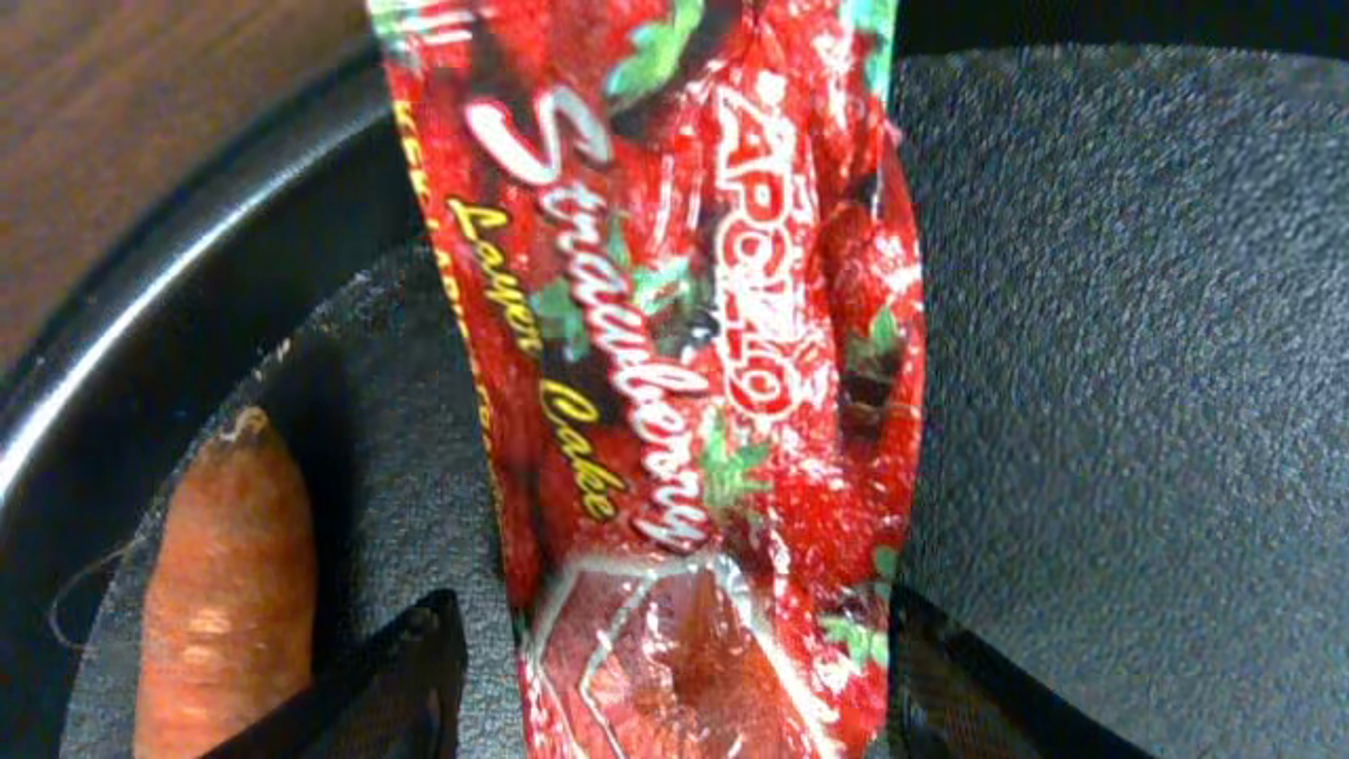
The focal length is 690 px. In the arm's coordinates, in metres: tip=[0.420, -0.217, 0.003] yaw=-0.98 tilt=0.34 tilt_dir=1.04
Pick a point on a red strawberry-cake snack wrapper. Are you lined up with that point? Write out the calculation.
Red strawberry-cake snack wrapper: pixel (696, 380)
Spot straight below the gripper: (670, 623)
Offset right in the picture ≈ 0.006 m
Offset up in the picture ≈ 0.037 m
Picture right, in the arm's axes = (cos(yaw), sin(yaw)) = (cos(-0.98), sin(-0.98)) = (0.557, -0.830)
Picture up, in the arm's axes = (-sin(yaw), cos(yaw)) = (0.830, 0.557)
Move = offset right × picture right + offset up × picture up = 0.006 × (0.557, -0.830) + 0.037 × (0.830, 0.557) = (0.034, 0.016) m
New position = tip + move = (0.420, -0.217) + (0.034, 0.016) = (0.454, -0.201) m
Length of the move = √(0.034² + 0.016²) = 0.038 m
Lined up (within 0.02 m)? 0.038 ≥ 0.02, so no
